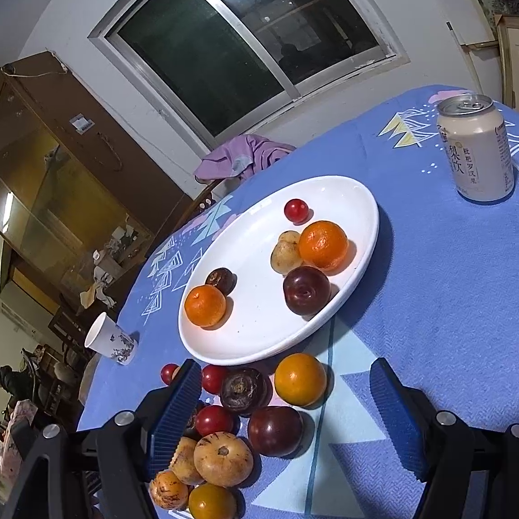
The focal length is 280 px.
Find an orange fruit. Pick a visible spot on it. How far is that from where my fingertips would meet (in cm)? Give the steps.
Where the fingertips would meet: at (289, 367), depth ≈ 12.9 cm
Orange fruit: at (324, 242), depth ≈ 23.7 cm
Forward = object depth − fingertip depth = 23.7 − 12.9 = 10.8 cm
Right of the fingertips ≈ 3.1 cm
Down from the fingertips ≈ -7.8 cm
Distance = √(forward² + right² + down²) = √(10.8² + 3.1² + (-7.8)²) = 13.7 cm
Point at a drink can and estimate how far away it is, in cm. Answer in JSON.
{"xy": [472, 127], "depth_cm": 15.3}
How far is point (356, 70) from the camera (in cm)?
100.9
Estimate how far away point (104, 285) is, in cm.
133.6
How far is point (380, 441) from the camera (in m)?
0.150
